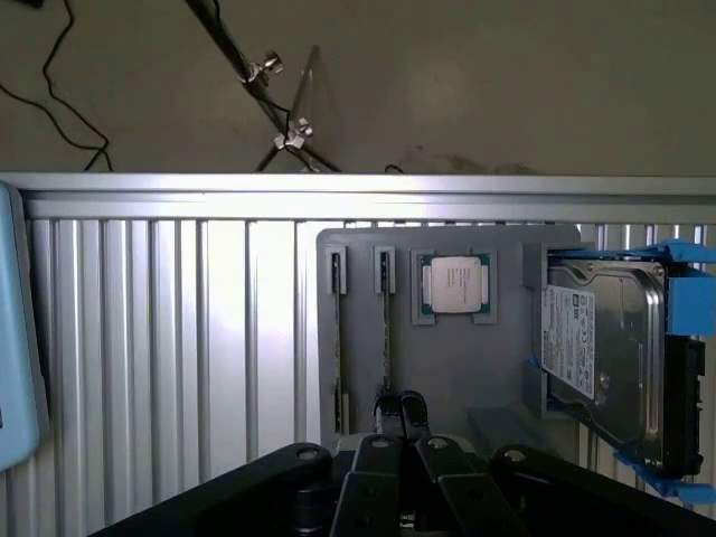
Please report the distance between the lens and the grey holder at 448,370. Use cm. 34.3 cm.
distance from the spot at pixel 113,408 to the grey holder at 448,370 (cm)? 27.2 cm.
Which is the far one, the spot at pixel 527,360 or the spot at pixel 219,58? The spot at pixel 219,58.
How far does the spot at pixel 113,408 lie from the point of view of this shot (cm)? 35.6 cm.
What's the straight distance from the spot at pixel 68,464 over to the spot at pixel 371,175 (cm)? 34.1 cm.
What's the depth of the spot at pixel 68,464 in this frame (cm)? 35.7 cm.
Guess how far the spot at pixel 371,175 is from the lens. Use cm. 34.7 cm.
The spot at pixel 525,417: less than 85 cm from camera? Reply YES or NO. YES.
